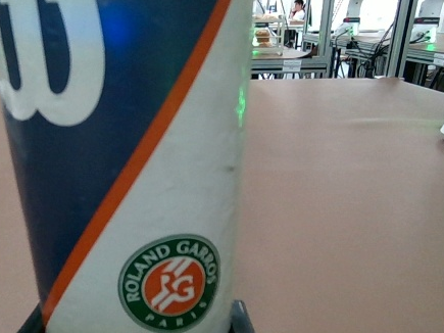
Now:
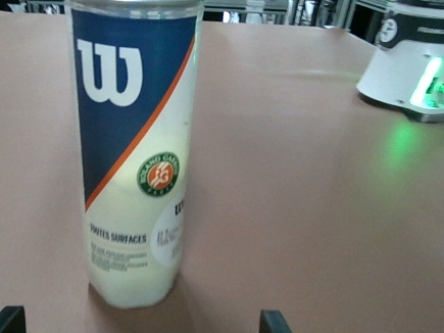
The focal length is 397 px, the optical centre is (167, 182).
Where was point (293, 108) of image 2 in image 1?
[365, 161]
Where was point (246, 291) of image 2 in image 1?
out of view
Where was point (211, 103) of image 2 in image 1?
[260, 159]
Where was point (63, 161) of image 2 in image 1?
hidden
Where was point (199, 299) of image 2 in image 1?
out of view
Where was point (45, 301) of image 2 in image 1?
out of view
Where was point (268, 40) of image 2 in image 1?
[314, 92]
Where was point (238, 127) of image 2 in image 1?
[299, 186]
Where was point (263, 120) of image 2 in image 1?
[330, 176]
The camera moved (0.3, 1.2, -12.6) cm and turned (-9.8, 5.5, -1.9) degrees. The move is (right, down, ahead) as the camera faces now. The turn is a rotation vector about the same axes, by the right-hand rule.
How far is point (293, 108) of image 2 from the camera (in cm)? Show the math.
Same point in image 1: (365, 161)
Lens distortion: small
Without the rotation = (365, 161) rotated by (9.8, -5.5, 1.9) degrees = (325, 100)
Shift in x = 325 - 293 = 32 px
Pixels from centre = 325 - 167 = 158 px
Depth = (focal length · move right - pixels from centre · move ahead) / shift = (397 · 0.3 - 158 · (-12.6)) / 32 = (119.1 - (-1990.8)) / 32 = 2109.9 / 32 = 65.9 cm
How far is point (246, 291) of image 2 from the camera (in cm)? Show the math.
Same point in image 1: out of view, so can't triangulate
Depth ≈ 31.6 cm
